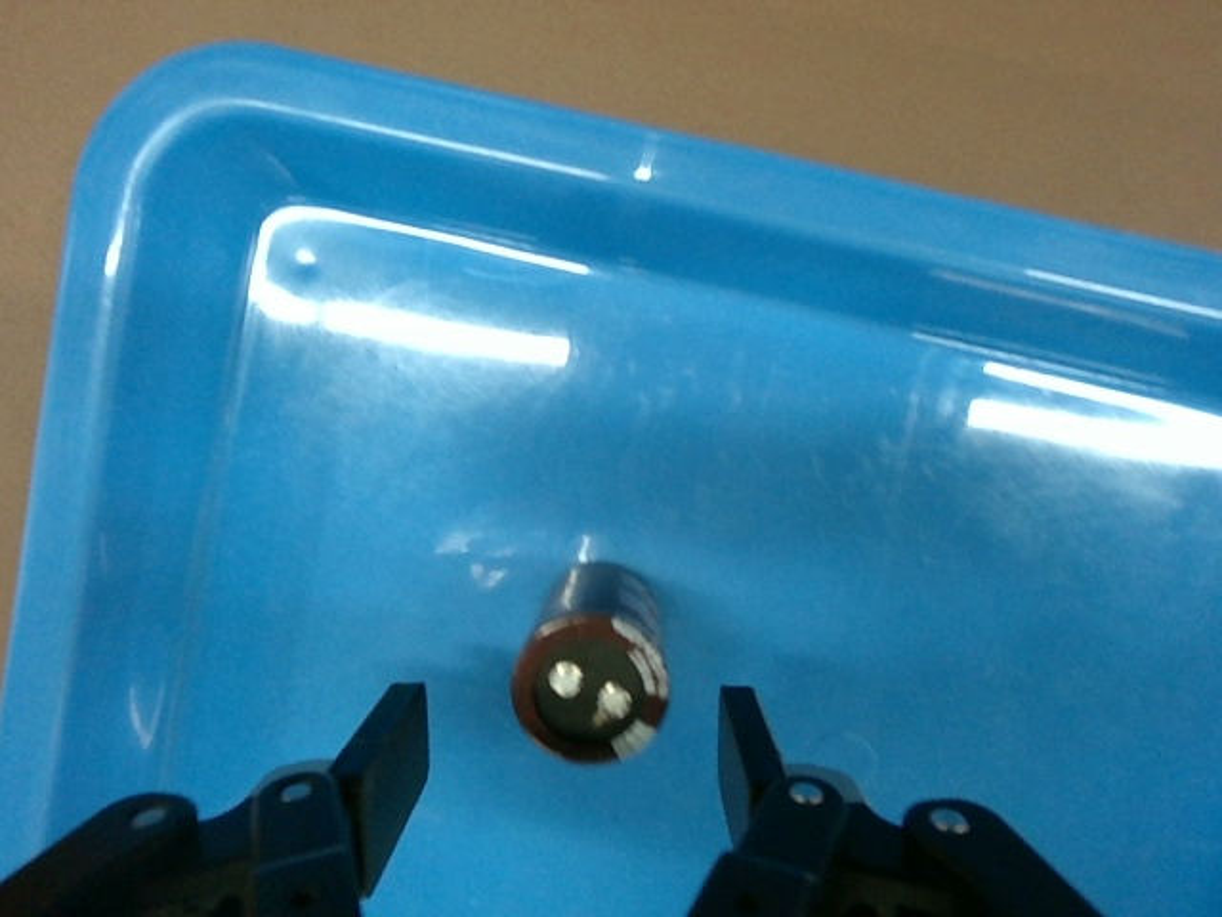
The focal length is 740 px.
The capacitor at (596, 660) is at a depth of 14.2 centimetres.
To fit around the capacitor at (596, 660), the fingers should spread 3.0 centimetres.
